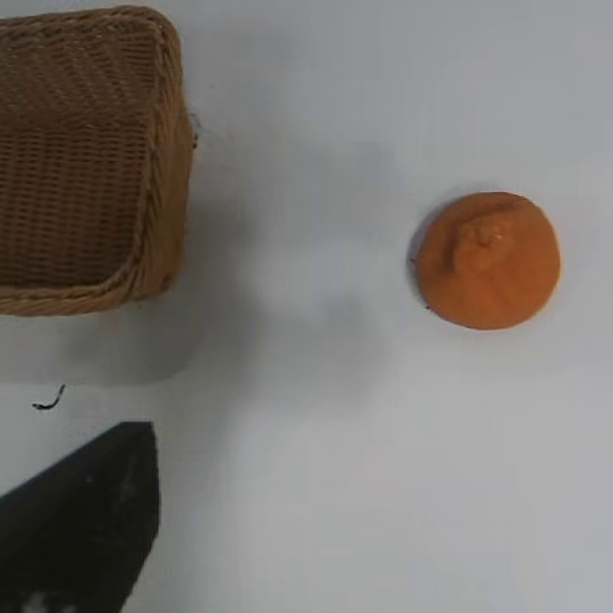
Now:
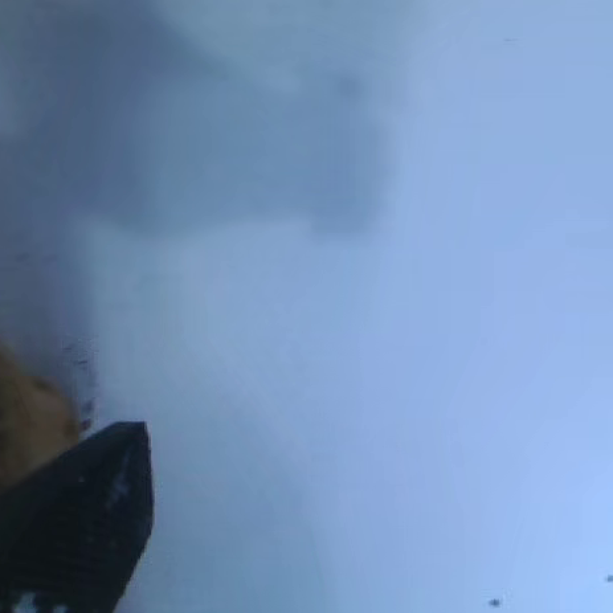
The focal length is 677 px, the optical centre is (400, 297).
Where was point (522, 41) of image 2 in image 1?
out of view
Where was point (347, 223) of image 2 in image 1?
out of view
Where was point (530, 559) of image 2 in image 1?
out of view
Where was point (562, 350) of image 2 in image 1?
out of view
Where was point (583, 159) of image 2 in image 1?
out of view
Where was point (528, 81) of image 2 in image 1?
out of view
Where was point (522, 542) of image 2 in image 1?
[609, 192]
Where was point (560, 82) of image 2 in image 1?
out of view
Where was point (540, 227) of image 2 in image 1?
out of view
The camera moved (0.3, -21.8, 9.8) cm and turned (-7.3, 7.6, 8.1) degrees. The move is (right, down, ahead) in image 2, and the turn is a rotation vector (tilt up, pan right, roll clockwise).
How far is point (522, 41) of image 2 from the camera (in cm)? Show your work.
Same point in image 1: out of view, so can't triangulate
Depth: about 27.1 cm
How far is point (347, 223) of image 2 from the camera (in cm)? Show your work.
Same point in image 1: out of view, so can't triangulate
Depth: about 26.9 cm
